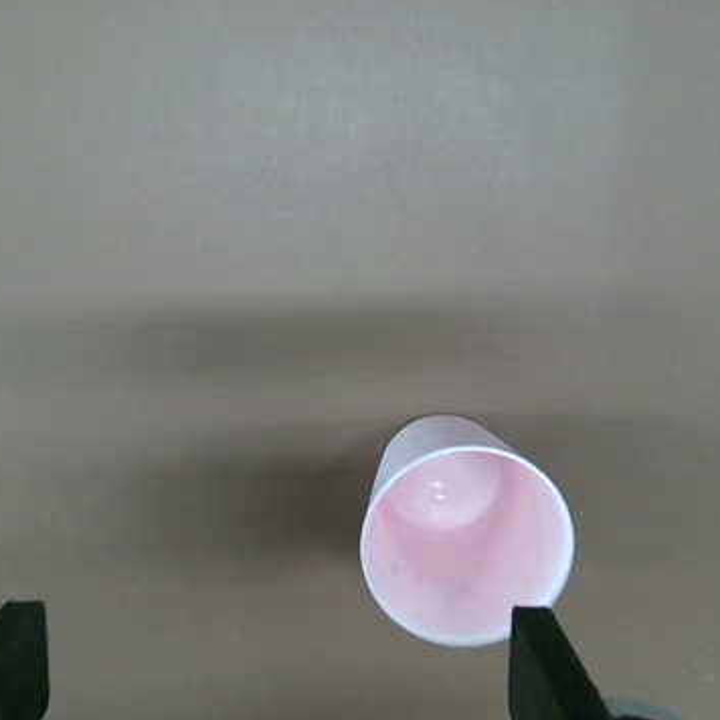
Input: How far forward of the tool tip is the pink cup, along the tool axis? Measure in centimeters.
Output: 19
Input: From the wrist camera view, is the pink cup on the gripper's left side?
Output: no
